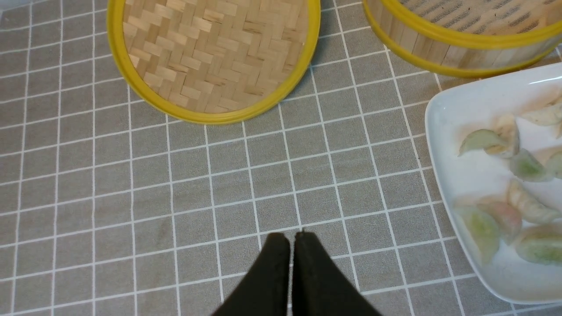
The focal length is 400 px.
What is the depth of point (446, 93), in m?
0.437
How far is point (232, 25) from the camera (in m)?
0.503
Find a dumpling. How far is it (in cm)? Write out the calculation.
Position in the image: (537, 213)
Edge pixels: (523, 217), (536, 199)
Size in pixels = √((536 − 523)² + (217 − 199)²) = 22 px
True size ≈ 2.1 cm
Distance from the camera = focal length × true size ÷ size in pixels = 400 × 2.1 ÷ 22 = 38.2 cm
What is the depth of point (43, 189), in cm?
48.8
